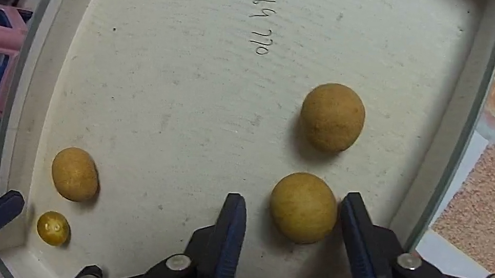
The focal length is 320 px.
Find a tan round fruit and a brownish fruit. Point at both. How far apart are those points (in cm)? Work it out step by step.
Tan round fruit: at (304, 205), depth ≈ 10.9 cm
Brownish fruit: at (332, 114), depth ≈ 10.9 cm
Difference across the image ≈ 3.3 cm
Depth difference = 10.9 - 10.9 = 0.0 cm
Total distance = √(difference across the image² + depth difference²) = √(3.3² + 0.0²) = 3.3 cm
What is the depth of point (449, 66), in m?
0.12
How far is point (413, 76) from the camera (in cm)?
12.6
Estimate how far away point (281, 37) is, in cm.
13.4
